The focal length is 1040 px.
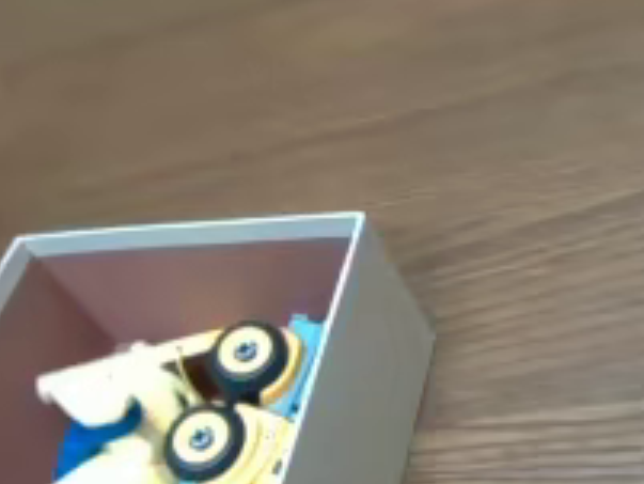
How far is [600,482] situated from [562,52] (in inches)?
10.82

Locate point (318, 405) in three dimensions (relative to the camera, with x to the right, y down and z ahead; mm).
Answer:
(0, 60, 389)

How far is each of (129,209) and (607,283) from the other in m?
0.315

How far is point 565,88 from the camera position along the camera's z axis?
1.871ft

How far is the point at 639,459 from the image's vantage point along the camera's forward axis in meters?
0.409

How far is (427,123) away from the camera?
1.969 ft

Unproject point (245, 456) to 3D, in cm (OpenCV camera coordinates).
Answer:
(-2.9, 8.5, 42.0)

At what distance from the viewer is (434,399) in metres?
0.472

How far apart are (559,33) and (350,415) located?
0.992ft

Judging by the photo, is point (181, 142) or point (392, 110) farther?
point (181, 142)

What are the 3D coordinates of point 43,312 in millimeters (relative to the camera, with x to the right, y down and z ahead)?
(-135, 34, 528)

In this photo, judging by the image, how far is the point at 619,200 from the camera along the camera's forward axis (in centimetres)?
50.2

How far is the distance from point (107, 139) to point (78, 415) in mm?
312

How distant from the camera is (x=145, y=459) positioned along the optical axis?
0.447 metres

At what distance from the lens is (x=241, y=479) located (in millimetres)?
415

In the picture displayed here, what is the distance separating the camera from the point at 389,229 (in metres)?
0.555

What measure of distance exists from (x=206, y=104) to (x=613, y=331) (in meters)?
0.352

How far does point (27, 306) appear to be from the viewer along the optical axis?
0.520m

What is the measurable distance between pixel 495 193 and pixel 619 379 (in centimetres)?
13.8
